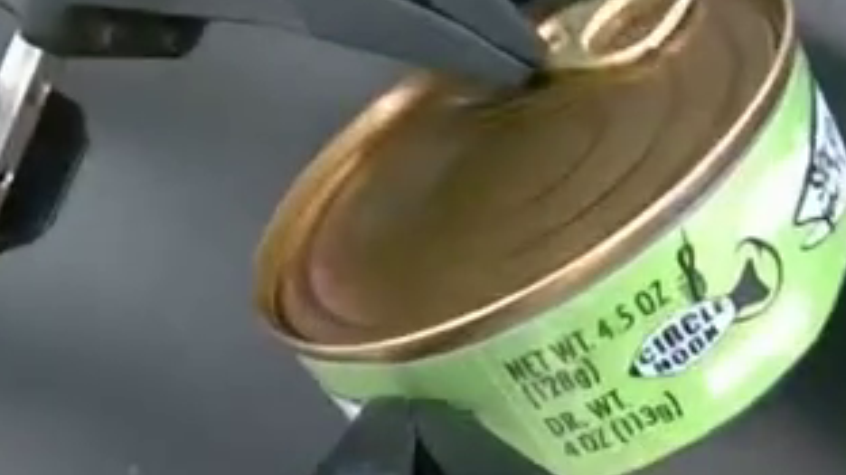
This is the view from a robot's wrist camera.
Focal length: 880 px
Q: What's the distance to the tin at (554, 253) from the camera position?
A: 11.2 cm.
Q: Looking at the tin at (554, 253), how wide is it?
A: 7.8 cm.
